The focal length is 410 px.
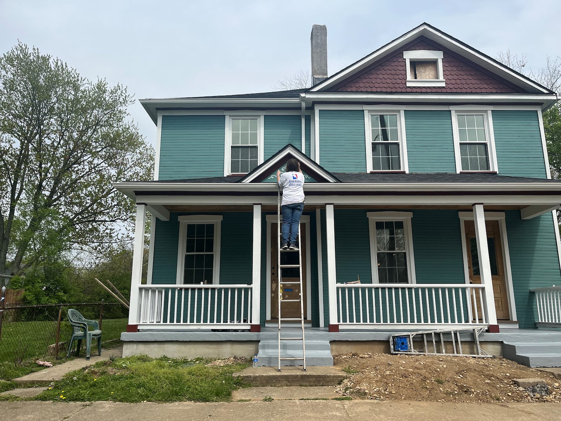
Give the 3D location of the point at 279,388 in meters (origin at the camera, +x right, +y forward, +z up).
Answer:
(-0.02, 5.61, -2.40)

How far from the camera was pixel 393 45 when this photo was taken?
34.9ft

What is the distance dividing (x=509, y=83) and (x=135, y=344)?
34.9ft

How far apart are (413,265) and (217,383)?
5.45m

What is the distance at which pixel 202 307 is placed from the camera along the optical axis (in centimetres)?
767

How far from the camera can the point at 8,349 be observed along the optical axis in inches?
317

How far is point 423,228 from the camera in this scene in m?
9.50

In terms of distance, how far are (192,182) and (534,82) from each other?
866cm

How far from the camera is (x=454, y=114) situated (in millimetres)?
10273

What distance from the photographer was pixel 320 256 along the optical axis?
915 centimetres

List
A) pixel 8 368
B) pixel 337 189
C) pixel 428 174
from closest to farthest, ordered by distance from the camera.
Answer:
pixel 8 368
pixel 337 189
pixel 428 174

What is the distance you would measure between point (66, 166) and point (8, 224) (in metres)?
3.74

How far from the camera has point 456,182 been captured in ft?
26.2

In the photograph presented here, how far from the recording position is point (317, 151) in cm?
1001

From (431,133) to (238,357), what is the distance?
698 centimetres

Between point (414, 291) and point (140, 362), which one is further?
point (414, 291)

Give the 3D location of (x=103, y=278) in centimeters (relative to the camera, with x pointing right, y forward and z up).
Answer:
(-975, 2288, -373)

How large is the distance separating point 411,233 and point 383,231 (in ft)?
2.09

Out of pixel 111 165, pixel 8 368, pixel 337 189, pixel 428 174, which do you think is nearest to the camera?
pixel 8 368

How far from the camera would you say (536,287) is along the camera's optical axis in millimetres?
9227

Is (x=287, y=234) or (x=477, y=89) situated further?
(x=477, y=89)

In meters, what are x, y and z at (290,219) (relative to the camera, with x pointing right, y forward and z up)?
(0.18, 7.21, -0.16)

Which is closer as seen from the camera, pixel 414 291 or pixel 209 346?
pixel 209 346
